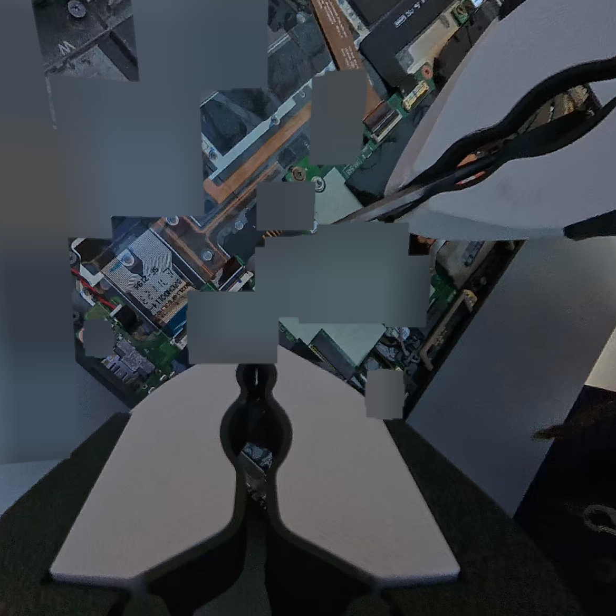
Measured from the camera, the surface at (587, 368) is 0.278 metres away.
Measured from the camera, the surface at (369, 588) is 0.057 metres away.
The vector from the surface at (369, 588) to the surface at (383, 461) has a length of 0.026 metres.
From where the picture was taken, the surface at (383, 461) is about 0.081 metres away.
